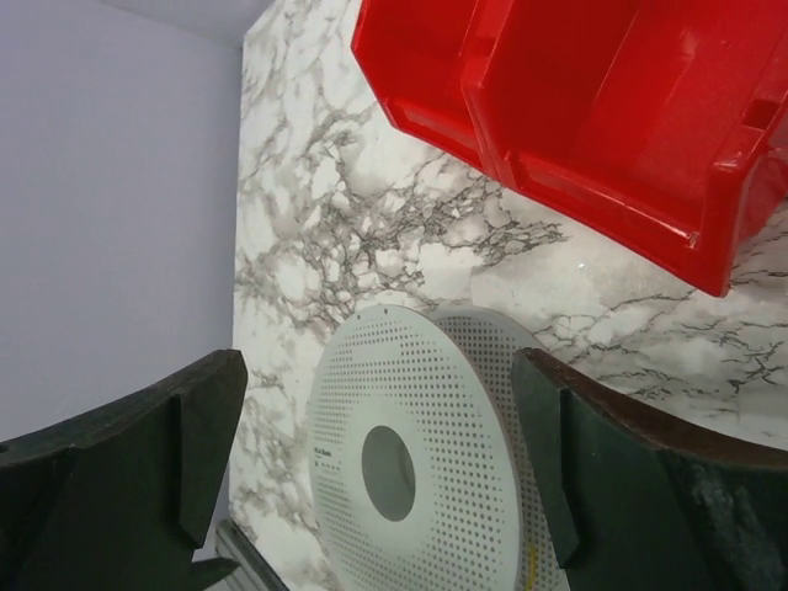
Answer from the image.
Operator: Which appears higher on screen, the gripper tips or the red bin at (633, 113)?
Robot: the red bin at (633, 113)
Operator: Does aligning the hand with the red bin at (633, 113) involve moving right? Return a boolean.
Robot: true
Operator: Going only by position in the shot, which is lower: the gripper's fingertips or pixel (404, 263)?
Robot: the gripper's fingertips
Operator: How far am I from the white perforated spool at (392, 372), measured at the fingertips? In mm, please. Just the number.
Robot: 133
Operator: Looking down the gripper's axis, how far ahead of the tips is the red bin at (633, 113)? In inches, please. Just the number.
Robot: 5
